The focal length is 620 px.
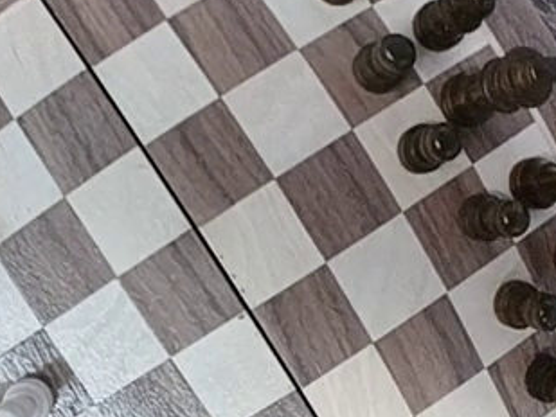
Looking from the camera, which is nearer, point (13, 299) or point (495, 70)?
point (495, 70)

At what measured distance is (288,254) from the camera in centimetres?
19.3

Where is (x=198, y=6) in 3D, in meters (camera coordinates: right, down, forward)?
(-0.024, -0.065, 0.190)

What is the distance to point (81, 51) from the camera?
18.6 cm

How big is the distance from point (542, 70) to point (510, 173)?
0.200ft

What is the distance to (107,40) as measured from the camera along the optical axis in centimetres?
18.7

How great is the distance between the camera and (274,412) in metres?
0.192

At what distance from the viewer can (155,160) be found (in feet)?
0.618

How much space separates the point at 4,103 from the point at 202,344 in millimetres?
101

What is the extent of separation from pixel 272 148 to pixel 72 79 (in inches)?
2.63

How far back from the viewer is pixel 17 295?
184mm

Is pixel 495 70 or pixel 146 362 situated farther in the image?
pixel 146 362

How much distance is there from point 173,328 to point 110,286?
0.024 m

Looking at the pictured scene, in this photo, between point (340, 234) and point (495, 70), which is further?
point (340, 234)

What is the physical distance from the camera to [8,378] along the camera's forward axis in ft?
0.604

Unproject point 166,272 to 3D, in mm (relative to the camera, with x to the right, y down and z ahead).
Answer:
(-35, 20, 189)

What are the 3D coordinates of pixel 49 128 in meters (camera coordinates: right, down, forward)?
(-0.071, -0.026, 0.185)

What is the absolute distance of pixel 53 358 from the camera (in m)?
0.185

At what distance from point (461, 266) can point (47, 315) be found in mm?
136

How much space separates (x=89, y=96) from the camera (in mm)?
187
